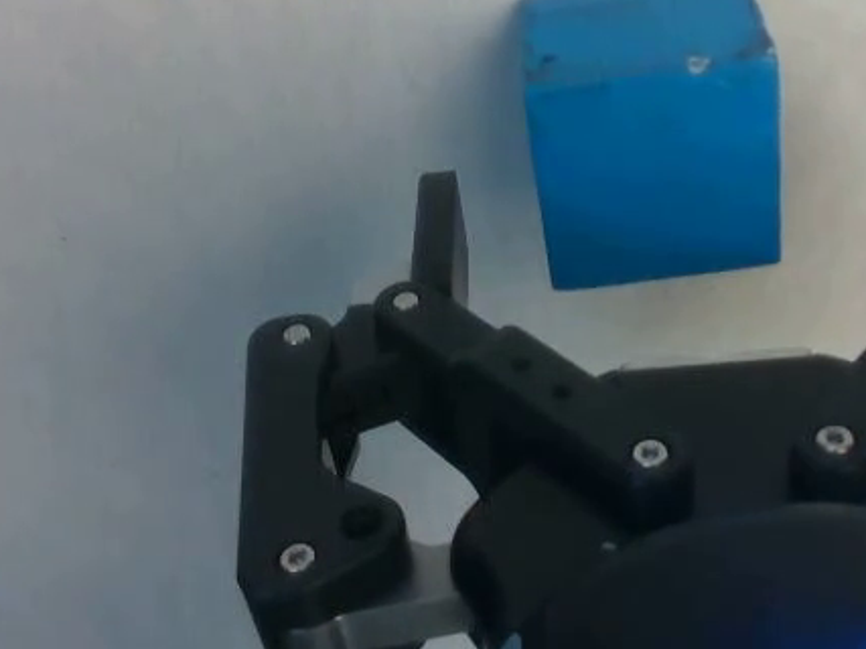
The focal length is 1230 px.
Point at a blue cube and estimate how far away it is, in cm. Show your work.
Pixel: (650, 74)
Edge pixels: (532, 143), (780, 110)
Size in the image = sqrt((780 - 532)^2 + (143 - 110)^2) = 250 px
True size: about 4.8 cm
Depth = focal length * true size / size in the image = 1230 * 4.8 / 250 = 23.6 cm
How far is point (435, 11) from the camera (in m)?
0.284
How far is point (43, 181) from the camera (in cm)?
31.0
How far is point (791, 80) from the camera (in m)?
0.294
